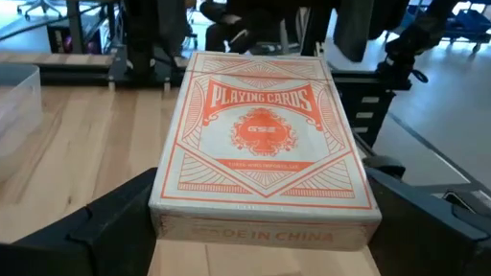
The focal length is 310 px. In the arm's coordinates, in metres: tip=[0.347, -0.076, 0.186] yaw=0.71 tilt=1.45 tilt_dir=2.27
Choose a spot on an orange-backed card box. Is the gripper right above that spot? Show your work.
Orange-backed card box: pixel (262, 182)
Where the gripper would land: (261, 182)
Gap right in the image ≈ -0.003 m
Gap up in the image ≈ -0.014 m
Image right, in the arm's axes = (cos(yaw), sin(yaw)) = (cos(0.71), sin(0.71)) = (0.758, 0.652)
Image up, in the arm's axes = (-sin(yaw), cos(yaw)) = (-0.652, 0.758)
Move = gap right * image right + gap up * image up = -0.003 * (0.758, 0.652) + (-0.014) * (-0.652, 0.758) = (0.007, -0.013) m
Goal = tip + move = (0.347, -0.076) + (0.007, -0.013) = (0.354, -0.089) m
Distance to move = sqrt(0.007^2 + (-0.013)^2) = 0.015 m
Lined up (within 0.02 m)? 0.015 < 0.02, so yes
